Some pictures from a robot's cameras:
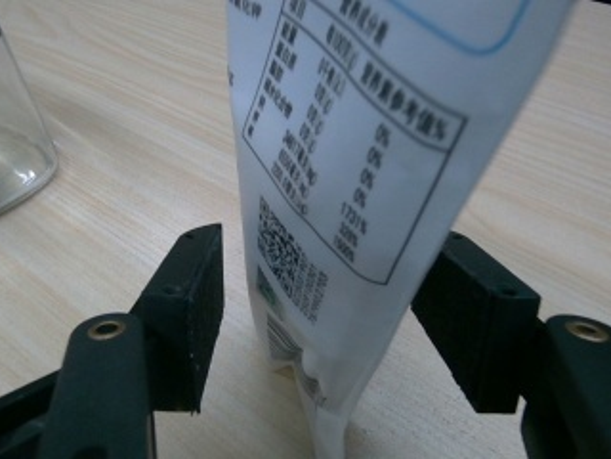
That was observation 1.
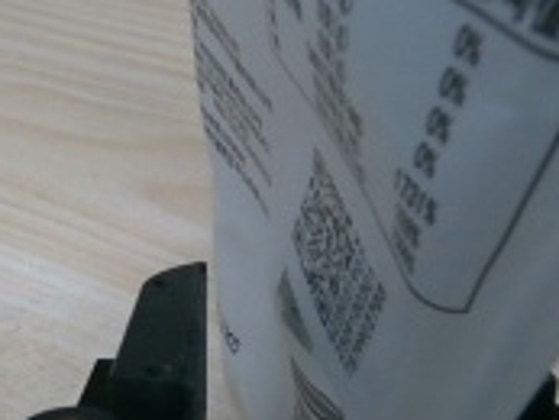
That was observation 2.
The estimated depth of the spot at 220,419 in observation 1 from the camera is 12.8 centimeters.
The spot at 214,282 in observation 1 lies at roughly 8.6 centimeters from the camera.
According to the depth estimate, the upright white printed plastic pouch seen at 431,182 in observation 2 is 4.4 centimeters from the camera.
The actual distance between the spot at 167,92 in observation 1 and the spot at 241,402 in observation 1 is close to 18.8 centimeters.
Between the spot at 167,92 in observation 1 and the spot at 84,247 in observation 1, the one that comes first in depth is the spot at 84,247 in observation 1.
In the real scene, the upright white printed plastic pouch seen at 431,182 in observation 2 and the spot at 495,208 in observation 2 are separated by 0.5 centimeters, point to point.
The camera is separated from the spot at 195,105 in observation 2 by 21.4 centimeters.
